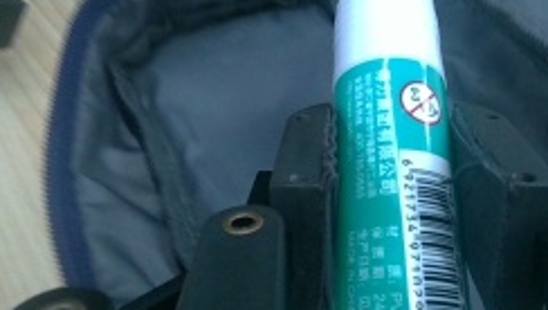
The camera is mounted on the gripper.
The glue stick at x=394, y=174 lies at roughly 8.5 centimetres from the camera.
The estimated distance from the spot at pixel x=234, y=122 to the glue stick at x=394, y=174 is 9.8 centimetres.
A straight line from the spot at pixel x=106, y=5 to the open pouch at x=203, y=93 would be 4.3 centimetres long.
